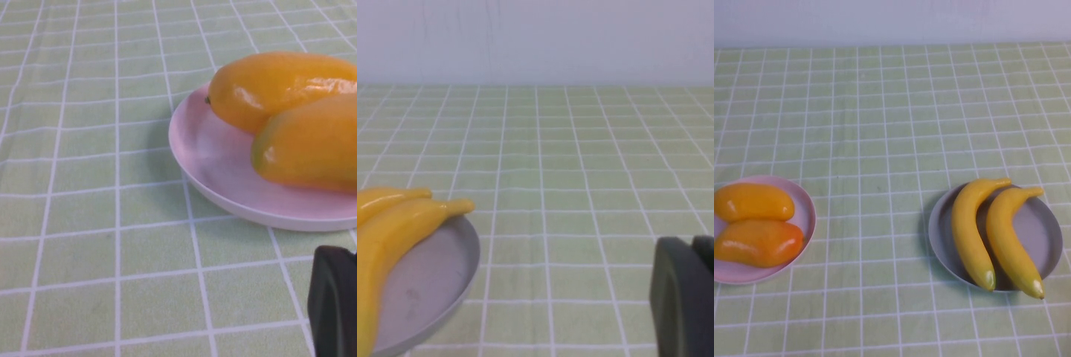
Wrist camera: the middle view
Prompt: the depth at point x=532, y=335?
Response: ~0.320 meters.

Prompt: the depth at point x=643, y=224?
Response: ~0.444 meters.

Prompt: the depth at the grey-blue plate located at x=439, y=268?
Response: ~0.374 meters.

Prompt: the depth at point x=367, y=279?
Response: ~0.282 meters.

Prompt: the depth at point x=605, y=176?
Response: ~0.522 meters.

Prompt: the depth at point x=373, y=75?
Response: ~0.781 meters.

